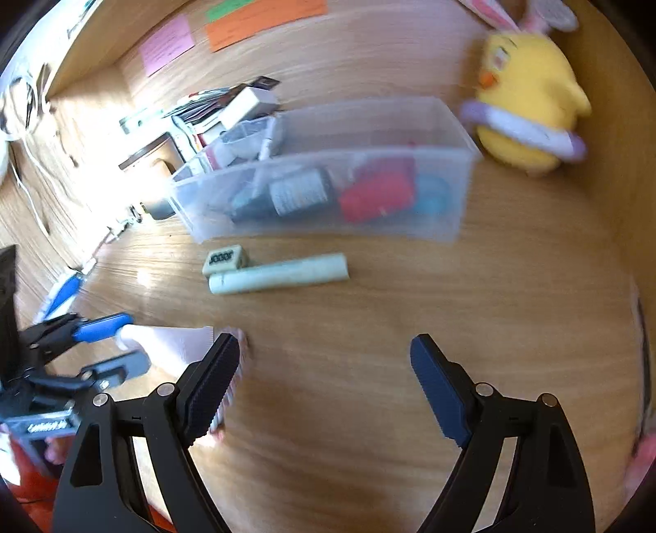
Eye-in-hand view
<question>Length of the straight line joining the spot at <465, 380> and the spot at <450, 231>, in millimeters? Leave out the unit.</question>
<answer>126</answer>
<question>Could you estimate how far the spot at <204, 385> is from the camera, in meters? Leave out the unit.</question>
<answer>0.07</answer>
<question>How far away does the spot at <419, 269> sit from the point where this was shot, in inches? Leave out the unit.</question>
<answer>6</answer>
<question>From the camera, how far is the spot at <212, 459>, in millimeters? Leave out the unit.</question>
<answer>106</answer>
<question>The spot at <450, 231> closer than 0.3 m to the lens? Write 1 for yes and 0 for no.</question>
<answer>1</answer>
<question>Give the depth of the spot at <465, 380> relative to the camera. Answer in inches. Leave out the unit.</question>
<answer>3</answer>
